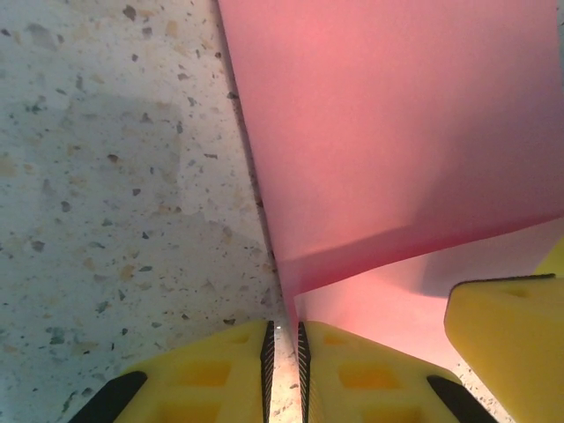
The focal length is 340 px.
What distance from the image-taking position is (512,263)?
0.372 ft

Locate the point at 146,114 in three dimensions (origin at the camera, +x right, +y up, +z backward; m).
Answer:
(-0.030, 0.021, -0.075)

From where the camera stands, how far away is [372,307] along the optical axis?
0.350ft

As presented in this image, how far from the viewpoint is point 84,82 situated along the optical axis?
69 mm

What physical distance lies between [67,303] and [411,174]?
0.096m

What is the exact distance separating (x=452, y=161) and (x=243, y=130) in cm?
6.8

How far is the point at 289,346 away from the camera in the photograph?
4.02 inches

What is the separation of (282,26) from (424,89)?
0.046 meters

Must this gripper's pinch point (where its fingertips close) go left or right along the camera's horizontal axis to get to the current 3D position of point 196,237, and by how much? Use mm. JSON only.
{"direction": "left", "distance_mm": 22}

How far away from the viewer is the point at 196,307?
0.087 meters

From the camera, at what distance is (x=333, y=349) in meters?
0.072

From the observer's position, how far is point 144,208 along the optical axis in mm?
78

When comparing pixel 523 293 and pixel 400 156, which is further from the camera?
pixel 400 156

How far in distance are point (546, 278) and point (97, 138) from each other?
0.341 feet

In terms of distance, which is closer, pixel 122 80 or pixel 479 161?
pixel 122 80

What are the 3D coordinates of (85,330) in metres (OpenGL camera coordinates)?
(-0.045, -0.027, -0.077)

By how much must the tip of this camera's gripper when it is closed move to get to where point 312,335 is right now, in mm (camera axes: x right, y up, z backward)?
(6, 6, 14)

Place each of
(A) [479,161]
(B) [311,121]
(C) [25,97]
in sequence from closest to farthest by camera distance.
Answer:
(C) [25,97] < (B) [311,121] < (A) [479,161]

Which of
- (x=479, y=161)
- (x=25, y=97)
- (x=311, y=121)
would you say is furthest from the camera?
(x=479, y=161)

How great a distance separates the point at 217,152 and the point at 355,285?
0.185 feet

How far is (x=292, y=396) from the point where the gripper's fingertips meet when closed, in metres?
0.027

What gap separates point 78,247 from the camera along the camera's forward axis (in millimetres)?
73

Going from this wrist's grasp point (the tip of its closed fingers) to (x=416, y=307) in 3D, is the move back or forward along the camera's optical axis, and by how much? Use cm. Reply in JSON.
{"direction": "forward", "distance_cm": 1.9}

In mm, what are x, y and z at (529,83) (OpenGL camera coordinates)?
(83, 43, -114)

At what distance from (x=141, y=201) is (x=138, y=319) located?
0.094 feet

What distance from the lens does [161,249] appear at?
8.1 cm
